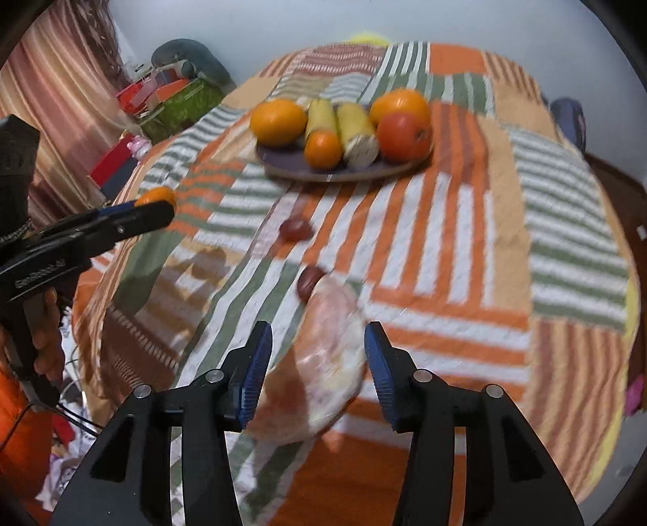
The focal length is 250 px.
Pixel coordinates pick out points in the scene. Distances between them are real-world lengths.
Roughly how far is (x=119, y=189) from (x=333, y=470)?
1.219 meters

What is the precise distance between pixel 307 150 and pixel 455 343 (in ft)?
0.639

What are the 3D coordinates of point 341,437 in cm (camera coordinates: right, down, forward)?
(1.4, 9.5, 11.7)

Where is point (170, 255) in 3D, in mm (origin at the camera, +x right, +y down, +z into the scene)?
(-150, -13, 226)

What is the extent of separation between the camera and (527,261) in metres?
0.137

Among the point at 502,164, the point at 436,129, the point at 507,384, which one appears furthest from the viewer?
the point at 436,129

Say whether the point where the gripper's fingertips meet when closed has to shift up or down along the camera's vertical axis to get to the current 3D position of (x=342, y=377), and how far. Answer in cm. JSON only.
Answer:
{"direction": "down", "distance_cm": 1.9}

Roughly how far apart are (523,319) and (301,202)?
201 mm

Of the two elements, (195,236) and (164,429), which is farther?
(195,236)

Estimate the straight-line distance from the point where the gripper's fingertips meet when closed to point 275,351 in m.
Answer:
0.039

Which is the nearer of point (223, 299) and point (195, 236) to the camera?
point (223, 299)

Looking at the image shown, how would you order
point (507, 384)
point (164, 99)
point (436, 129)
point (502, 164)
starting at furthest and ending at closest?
point (164, 99)
point (436, 129)
point (502, 164)
point (507, 384)

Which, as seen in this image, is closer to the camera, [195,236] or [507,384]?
[507,384]

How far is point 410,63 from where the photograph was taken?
34.2cm

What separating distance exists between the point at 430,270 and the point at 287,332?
0.105 m

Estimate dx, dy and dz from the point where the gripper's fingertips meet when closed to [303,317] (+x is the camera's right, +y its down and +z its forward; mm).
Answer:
(-9, -8, 13)

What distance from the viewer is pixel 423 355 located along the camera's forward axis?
0.434ft

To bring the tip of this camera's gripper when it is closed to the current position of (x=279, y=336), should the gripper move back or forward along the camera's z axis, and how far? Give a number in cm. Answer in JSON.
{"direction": "forward", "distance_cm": 2.7}

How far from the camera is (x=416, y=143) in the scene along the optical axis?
6.95 inches

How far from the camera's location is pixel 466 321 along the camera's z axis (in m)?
0.134

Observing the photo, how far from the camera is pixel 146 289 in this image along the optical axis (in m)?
0.209

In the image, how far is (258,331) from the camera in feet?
0.354

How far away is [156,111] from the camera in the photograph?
1.048 m

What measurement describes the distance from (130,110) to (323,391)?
6.066 ft

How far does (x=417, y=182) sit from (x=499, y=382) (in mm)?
161

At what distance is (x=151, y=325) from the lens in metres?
0.182

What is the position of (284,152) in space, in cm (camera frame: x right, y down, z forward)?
(-3.6, -12.7, 25.4)
